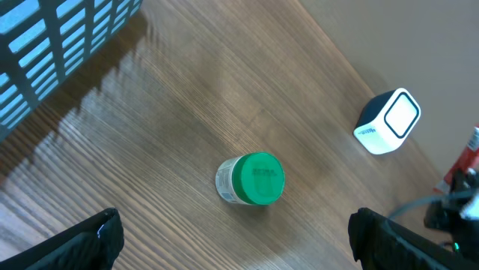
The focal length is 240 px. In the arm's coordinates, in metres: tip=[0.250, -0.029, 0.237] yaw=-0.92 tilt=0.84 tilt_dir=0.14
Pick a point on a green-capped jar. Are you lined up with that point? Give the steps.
Green-capped jar: at (250, 175)
Where the gripper would land, going straight down: (145, 204)
Offset right in the picture ≈ 0.107 m
Offset up in the picture ≈ 0.037 m
Picture right, in the arm's axes = (cos(yaw), sin(yaw)) = (cos(-0.92), sin(-0.92)) = (0.606, -0.796)
Picture up, in the arm's axes = (-sin(yaw), cos(yaw)) = (0.796, 0.606)
Move = offset right × picture right + offset up × picture up = 0.107 × (0.606, -0.796) + 0.037 × (0.796, 0.606) = (0.094, -0.063) m
Target = tip + move = (0.250, -0.029) + (0.094, -0.063) = (0.344, -0.092) m
Distance to move = √(0.094² + (-0.063)²) = 0.113 m
Lined up (within 0.02 m)? 0.113 ≥ 0.02, so no
